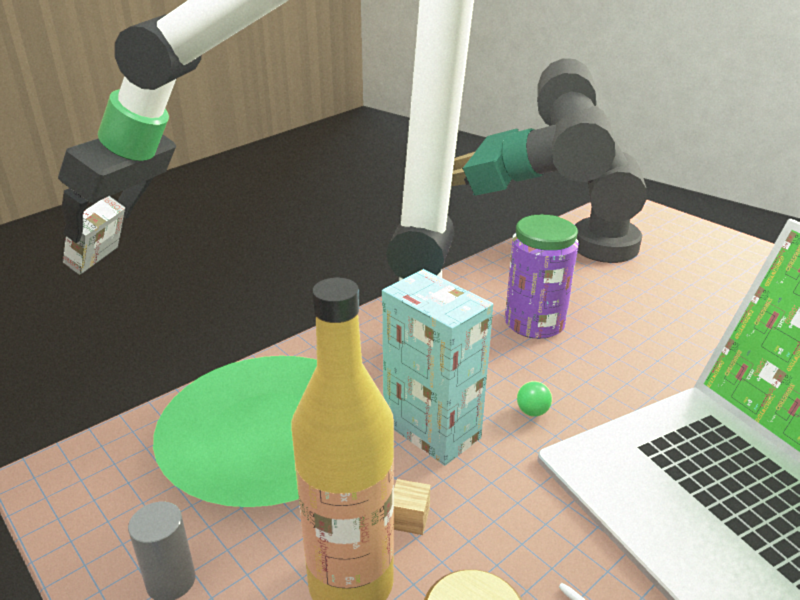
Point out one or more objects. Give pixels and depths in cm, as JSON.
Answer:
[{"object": "box", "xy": [435, 363], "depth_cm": 67.6}, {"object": "plate", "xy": [235, 432], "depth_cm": 76.9}]

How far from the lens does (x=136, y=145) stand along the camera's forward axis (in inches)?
31.70

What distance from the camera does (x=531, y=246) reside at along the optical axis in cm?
86.3

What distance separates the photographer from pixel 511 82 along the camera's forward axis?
3.957m

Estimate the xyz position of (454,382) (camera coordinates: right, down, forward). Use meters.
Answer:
(0.053, 0.081, 0.679)

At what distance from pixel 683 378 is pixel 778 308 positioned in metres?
0.151

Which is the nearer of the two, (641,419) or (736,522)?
(736,522)

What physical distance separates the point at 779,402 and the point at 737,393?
47 mm

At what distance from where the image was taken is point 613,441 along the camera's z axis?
74.8 centimetres

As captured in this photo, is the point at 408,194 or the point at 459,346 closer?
the point at 459,346

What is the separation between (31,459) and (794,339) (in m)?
0.822

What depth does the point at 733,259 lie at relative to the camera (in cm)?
112.2

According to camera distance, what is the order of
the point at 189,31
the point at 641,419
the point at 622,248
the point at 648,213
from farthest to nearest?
the point at 648,213 > the point at 622,248 > the point at 641,419 > the point at 189,31

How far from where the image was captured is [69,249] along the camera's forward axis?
2.925 feet

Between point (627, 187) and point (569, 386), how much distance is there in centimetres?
36.7

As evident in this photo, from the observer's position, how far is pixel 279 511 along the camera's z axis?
2.232ft

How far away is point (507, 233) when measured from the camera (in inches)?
122.60

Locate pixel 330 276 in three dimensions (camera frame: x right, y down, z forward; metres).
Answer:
(-0.279, -0.094, 2.781)
